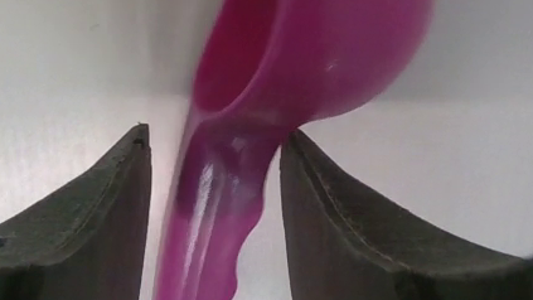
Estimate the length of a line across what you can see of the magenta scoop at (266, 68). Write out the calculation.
Physical size ~ 5.2 cm
Edge pixels: (204, 52), (374, 96)
Apparent size = sqrt((374 - 204)**2 + (96 - 52)**2) = 176 px
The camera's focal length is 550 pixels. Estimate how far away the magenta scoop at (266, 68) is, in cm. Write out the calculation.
Distance from the camera = focal length * physical size / apparent size = 550 * 5.2 / 176 = 16.2 cm
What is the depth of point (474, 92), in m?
0.161
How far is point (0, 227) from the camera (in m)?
0.082
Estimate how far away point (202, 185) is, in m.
0.160
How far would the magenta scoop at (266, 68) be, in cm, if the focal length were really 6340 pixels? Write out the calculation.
Distance from the camera = focal length * physical size / apparent size = 6340 * 5.2 / 176 = 187.3 cm
